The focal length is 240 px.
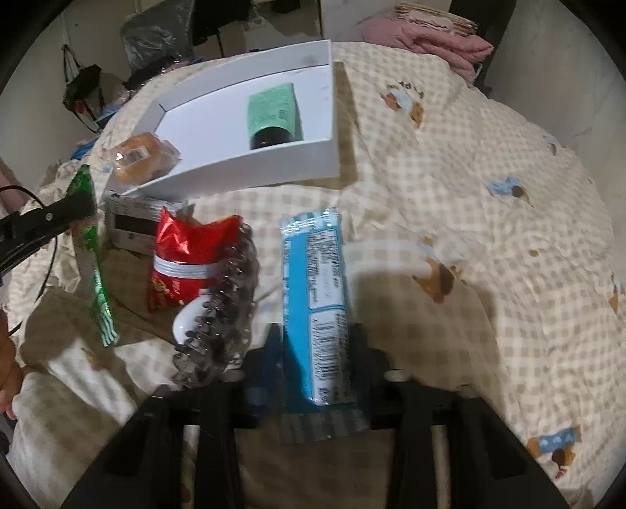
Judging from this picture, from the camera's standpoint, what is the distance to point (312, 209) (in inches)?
6.94

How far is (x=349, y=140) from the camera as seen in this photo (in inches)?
7.23

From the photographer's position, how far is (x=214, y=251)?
164 millimetres

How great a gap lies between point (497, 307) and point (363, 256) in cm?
11.4

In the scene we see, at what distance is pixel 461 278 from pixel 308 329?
131mm

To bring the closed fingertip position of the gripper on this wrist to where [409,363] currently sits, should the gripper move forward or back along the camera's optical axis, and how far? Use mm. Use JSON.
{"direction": "back", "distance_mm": 21}

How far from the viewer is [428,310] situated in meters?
0.12

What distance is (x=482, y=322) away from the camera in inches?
4.89

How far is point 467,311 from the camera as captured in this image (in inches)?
4.96

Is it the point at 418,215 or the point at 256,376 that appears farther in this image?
the point at 418,215

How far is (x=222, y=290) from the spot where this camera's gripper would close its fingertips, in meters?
0.07

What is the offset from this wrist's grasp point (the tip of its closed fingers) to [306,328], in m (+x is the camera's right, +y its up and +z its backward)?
(-0.006, 0.007, 0.013)

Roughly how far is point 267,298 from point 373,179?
0.12m

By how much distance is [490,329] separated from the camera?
0.12 metres

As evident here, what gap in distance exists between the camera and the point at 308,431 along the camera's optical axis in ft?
0.30

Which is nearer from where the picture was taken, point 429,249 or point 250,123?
point 429,249

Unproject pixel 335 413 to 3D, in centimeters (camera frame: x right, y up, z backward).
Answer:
(0.9, -6.3, -9.1)

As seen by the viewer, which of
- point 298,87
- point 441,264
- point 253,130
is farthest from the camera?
point 298,87

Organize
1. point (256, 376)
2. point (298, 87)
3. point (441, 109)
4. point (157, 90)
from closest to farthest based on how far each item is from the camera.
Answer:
point (256, 376) < point (298, 87) < point (441, 109) < point (157, 90)

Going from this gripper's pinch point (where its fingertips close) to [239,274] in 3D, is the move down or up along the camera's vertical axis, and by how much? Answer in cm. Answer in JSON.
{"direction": "up", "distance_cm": 3.2}

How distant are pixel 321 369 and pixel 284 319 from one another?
3.5cm

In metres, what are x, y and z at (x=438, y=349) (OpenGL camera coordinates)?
(0.063, -0.042, -0.108)

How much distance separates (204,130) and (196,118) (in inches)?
1.71

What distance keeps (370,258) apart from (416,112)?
0.24 meters

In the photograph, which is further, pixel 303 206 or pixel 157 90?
pixel 157 90

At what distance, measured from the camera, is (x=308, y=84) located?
208 mm

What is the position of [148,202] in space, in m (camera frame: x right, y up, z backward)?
(-0.146, 0.057, -0.168)
